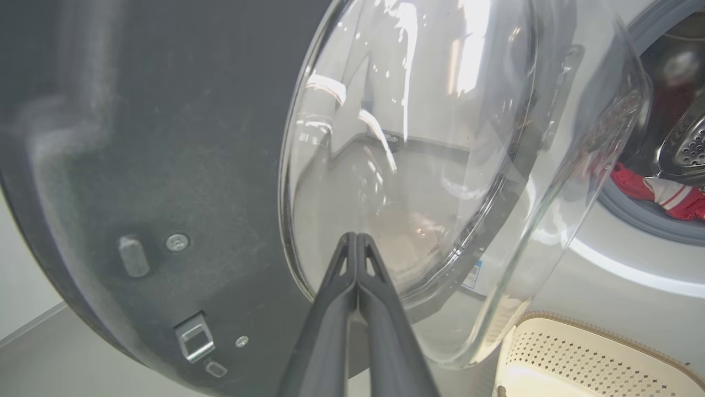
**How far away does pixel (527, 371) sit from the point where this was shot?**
About 0.479 m

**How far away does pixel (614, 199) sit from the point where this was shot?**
About 0.369 m

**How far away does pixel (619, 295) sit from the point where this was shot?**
About 0.414 m

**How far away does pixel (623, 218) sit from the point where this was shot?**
About 0.374 m

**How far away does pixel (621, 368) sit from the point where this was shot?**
About 0.414 m

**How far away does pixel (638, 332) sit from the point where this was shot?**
About 0.422 m

